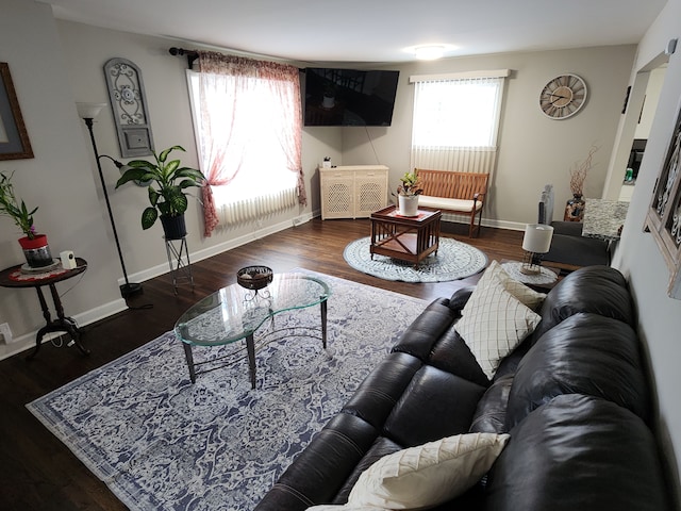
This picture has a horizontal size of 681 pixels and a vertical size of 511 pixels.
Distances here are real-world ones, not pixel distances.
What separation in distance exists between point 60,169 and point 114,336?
1381mm

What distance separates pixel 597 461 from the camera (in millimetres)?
788

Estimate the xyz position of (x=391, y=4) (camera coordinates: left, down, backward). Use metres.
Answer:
(-0.36, -1.80, -2.57)

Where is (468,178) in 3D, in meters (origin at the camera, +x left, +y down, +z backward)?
(-1.97, -1.19, -5.51)

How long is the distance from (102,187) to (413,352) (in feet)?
10.7

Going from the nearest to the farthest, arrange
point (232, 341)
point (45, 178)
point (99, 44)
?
point (232, 341) → point (45, 178) → point (99, 44)

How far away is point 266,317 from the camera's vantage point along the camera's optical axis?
7.60ft

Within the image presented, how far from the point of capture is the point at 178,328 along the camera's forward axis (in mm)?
2232

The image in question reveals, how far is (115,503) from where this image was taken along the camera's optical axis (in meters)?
1.67

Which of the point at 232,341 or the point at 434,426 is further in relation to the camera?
the point at 232,341

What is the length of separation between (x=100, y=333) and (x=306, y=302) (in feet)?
6.05

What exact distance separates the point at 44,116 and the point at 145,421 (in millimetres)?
2321

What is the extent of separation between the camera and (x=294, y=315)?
319cm

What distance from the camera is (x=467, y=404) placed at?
1600mm

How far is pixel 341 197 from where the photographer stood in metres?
6.05

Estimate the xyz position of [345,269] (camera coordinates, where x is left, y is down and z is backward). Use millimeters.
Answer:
(-55, 166, -4141)

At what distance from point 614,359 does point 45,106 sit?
12.1ft

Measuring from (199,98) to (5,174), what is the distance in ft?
6.94

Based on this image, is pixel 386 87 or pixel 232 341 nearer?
pixel 232 341

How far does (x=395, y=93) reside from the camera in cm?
573

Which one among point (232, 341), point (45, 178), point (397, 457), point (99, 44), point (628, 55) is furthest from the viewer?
point (628, 55)

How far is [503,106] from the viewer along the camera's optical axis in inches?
201

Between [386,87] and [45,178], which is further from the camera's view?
[386,87]
